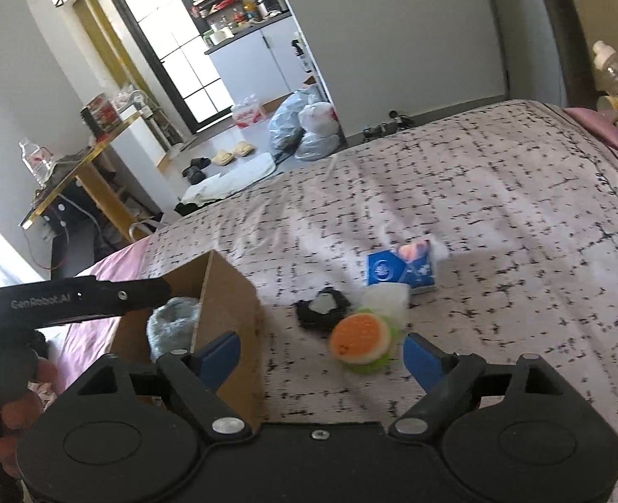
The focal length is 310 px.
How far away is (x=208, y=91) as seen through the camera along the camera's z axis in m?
2.834

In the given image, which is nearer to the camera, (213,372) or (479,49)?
(213,372)

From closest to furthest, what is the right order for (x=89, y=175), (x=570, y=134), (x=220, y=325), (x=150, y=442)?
(x=150, y=442) → (x=220, y=325) → (x=570, y=134) → (x=89, y=175)

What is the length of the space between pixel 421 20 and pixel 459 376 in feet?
5.070

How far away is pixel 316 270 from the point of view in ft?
1.291

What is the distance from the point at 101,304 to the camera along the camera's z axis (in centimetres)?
14.9

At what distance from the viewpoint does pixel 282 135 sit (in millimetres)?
1629

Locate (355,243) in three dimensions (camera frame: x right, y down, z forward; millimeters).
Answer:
(58, -10, 391)

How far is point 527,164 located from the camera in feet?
1.149

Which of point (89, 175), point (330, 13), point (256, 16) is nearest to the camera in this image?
point (89, 175)

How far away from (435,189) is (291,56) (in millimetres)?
2379

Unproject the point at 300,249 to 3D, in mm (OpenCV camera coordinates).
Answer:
(-13, -3, 443)

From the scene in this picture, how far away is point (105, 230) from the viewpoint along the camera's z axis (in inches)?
49.43

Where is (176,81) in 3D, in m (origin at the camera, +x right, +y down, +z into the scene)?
(-1.407, -1.790, 2.712)

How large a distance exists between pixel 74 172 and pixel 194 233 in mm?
417

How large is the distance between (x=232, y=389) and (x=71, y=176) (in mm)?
739

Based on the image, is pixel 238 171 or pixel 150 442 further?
pixel 238 171

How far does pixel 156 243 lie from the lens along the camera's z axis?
2.121 feet

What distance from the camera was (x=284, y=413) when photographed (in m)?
0.265

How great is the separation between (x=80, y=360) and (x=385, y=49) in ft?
5.176

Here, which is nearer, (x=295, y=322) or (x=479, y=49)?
(x=295, y=322)

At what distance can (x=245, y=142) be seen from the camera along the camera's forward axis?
208.1cm

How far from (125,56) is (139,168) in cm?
194.8
